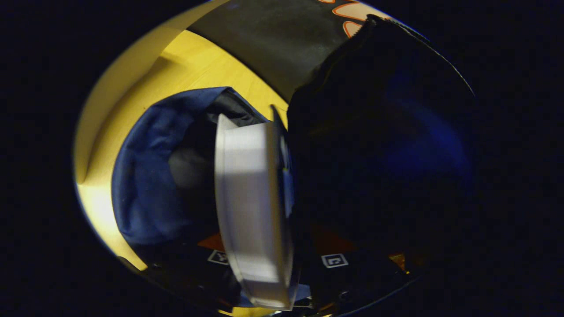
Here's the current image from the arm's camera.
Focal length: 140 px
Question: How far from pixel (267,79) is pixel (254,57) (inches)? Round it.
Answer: Approximately 4in.

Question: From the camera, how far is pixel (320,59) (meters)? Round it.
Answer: Approximately 0.30m.

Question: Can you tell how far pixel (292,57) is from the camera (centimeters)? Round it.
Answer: Approximately 30cm.

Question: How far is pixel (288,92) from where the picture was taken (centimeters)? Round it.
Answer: Approximately 44cm.

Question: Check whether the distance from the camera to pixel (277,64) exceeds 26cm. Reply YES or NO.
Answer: YES.

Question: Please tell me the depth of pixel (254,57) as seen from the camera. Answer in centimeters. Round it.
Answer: Approximately 30cm.

